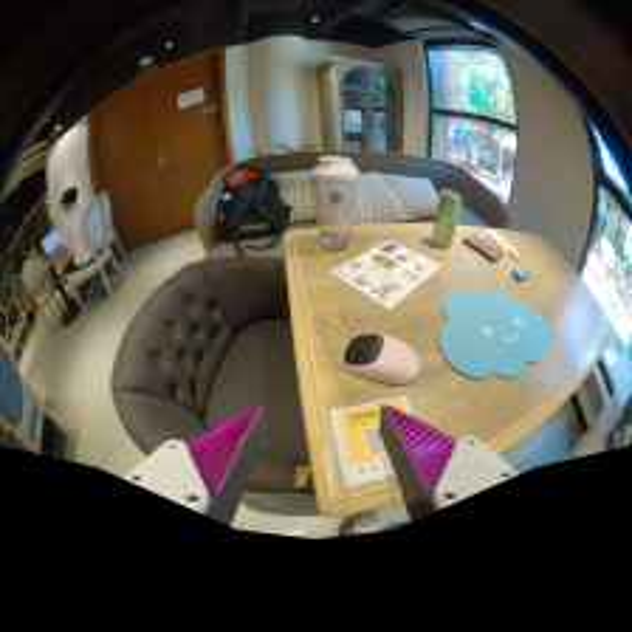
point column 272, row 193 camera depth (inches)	49.1
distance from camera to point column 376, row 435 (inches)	10.3
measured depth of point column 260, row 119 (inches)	79.3
